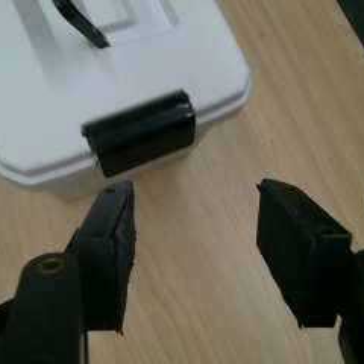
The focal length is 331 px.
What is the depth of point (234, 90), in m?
0.220
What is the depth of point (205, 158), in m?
0.358
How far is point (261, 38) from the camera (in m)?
0.404
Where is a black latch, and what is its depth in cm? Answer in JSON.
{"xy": [141, 140], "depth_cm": 20.3}
